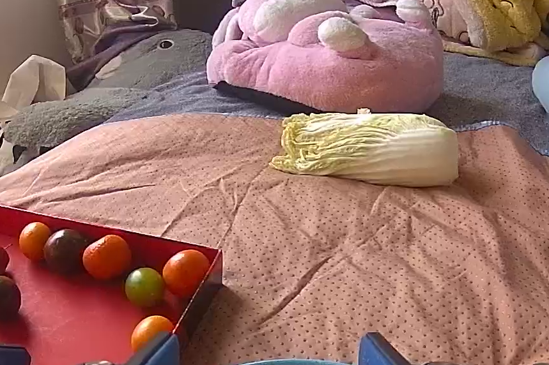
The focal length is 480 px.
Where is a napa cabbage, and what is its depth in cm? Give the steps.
Location: (369, 149)
Opposite edges: (363, 180), (370, 112)
Span in the image = √((370 - 363)² + (180 - 112)²) = 68 px
Actual span ≈ 7.5 cm
Depth = focal length · actual span / span in the image = 480 · 7.5 / 68 = 52.9 cm
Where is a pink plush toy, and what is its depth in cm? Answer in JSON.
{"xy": [322, 54], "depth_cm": 60.0}
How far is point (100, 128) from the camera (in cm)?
70.2
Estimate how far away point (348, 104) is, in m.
0.590
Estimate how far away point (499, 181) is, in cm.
48.3
